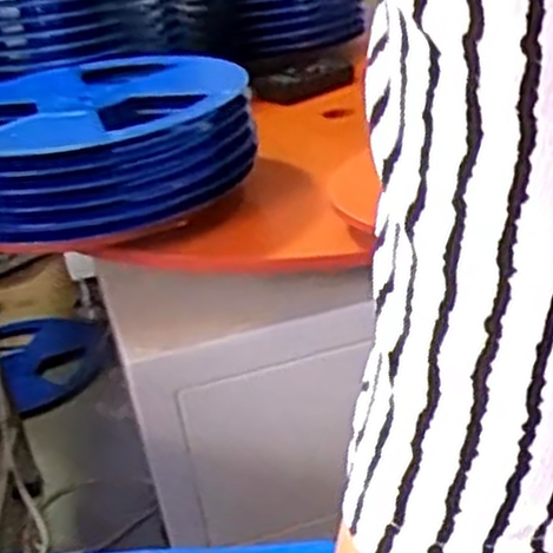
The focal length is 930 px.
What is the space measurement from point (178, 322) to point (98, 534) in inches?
23.24

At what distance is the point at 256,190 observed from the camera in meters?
1.173

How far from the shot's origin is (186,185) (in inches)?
35.86

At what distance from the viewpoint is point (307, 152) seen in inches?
50.20

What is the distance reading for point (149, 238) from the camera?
2.983ft

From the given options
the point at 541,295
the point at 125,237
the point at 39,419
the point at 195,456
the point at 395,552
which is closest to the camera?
the point at 541,295

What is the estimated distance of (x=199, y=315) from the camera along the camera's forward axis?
0.949 meters

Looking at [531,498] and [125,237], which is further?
[125,237]

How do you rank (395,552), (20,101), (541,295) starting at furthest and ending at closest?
(20,101) → (395,552) → (541,295)

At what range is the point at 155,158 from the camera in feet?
2.916

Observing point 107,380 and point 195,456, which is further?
point 107,380

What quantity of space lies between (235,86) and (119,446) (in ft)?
2.427

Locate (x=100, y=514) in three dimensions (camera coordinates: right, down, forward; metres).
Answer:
(-0.267, 0.362, 1.408)

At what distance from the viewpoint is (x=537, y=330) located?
0.663ft

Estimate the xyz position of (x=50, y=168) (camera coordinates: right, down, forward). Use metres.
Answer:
(-0.218, -0.104, 0.924)

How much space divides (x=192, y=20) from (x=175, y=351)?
60.8 cm

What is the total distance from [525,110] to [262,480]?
837 mm

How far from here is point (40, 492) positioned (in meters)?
1.409

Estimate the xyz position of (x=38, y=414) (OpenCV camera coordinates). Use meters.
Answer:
(-0.400, 0.233, 1.578)

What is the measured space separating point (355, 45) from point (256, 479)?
71.3cm

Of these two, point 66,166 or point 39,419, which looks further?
point 39,419

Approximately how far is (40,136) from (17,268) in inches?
45.76

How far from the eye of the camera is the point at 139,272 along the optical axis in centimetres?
94.0
